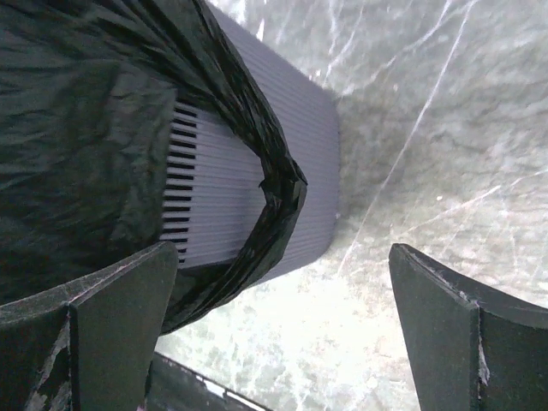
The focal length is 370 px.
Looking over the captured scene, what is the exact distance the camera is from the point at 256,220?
240 mm

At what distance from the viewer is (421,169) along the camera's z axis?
1.043 ft

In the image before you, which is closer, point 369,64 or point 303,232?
point 303,232

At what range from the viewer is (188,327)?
19.18 inches

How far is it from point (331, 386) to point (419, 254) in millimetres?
295

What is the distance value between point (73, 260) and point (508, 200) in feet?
0.962

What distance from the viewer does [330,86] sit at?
0.370m

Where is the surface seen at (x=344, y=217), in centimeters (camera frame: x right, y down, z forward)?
(7.0, 1.2, 36.1)

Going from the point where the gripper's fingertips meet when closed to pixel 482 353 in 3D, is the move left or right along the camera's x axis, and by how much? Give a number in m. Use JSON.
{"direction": "right", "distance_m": 0.039}

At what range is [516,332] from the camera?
0.202ft

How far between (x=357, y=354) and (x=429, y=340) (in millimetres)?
272

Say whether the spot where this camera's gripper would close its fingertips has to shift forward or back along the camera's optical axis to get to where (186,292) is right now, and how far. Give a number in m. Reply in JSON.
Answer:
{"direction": "forward", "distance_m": 0.046}

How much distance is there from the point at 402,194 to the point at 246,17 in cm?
27.9

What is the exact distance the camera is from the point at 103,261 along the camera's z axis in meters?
0.140

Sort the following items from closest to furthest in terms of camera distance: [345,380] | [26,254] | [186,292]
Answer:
[26,254], [186,292], [345,380]

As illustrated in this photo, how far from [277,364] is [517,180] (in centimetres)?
29.7

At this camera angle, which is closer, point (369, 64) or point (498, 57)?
point (498, 57)

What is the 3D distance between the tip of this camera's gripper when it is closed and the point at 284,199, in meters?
0.074

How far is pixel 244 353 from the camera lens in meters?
0.433

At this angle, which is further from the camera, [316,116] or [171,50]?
[316,116]

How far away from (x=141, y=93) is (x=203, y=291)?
0.108 meters

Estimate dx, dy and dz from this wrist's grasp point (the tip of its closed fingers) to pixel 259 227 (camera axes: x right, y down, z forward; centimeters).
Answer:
(-1.2, -0.5, 7.4)

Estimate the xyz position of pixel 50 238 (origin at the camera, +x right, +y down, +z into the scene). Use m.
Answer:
(-0.074, 0.011, 0.126)

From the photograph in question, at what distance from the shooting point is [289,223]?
216mm

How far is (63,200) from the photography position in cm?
12.8

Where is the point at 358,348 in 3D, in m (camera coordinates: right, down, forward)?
(0.081, 0.136, 0.351)

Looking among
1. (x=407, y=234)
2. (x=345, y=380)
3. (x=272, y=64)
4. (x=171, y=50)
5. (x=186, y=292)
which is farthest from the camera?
(x=345, y=380)
